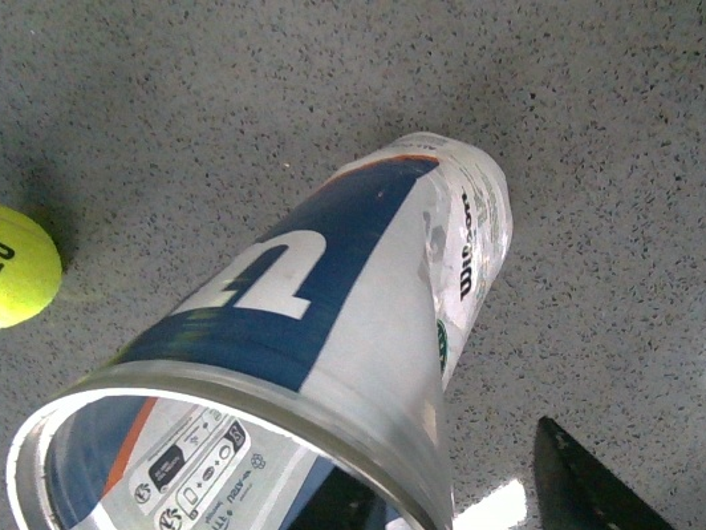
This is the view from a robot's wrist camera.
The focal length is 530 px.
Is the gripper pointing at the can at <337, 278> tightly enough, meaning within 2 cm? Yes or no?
No

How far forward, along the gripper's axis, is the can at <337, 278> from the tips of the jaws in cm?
~1.1 cm

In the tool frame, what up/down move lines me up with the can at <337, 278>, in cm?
Up 2.8 cm

